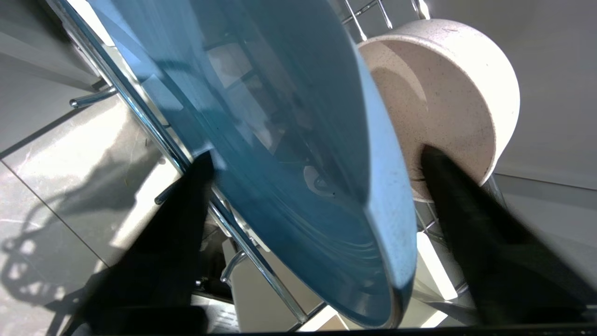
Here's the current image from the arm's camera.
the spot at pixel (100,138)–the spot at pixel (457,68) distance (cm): 72.6
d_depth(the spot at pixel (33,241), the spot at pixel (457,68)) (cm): 50.5
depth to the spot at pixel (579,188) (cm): 25.6
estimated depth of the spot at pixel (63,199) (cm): 64.9
